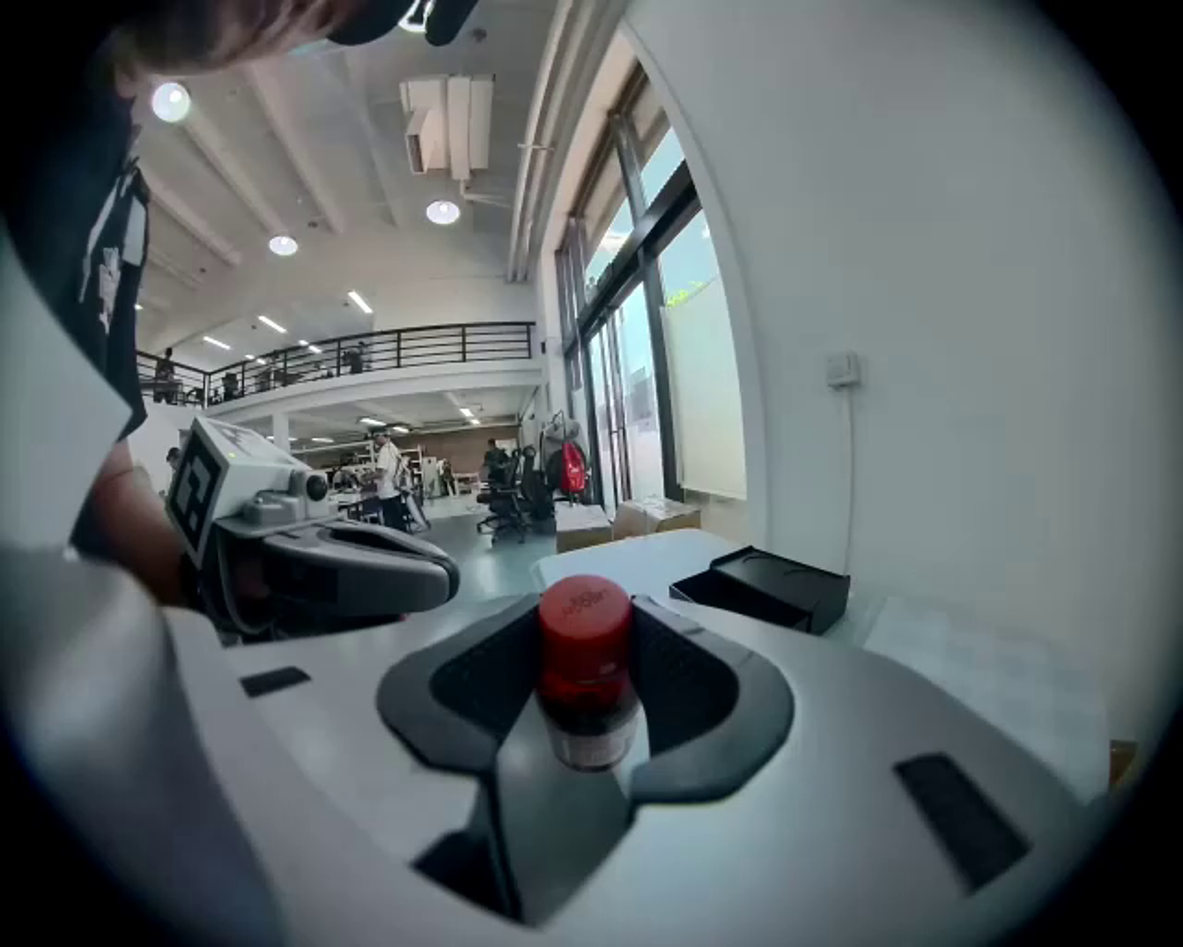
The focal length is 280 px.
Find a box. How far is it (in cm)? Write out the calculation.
Location: (581, 528)
Edge pixels: (555, 528), (610, 523)
Span in pixels = √((610 - 555)² + (528 - 523)²) = 55 px
Real span ≈ 28.7 cm
Distance = focal length × real span / span in pixels = 280 × 28.7 / 55 = 146.1 cm
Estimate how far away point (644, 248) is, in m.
1.807
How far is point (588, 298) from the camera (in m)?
2.919
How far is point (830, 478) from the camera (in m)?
0.649
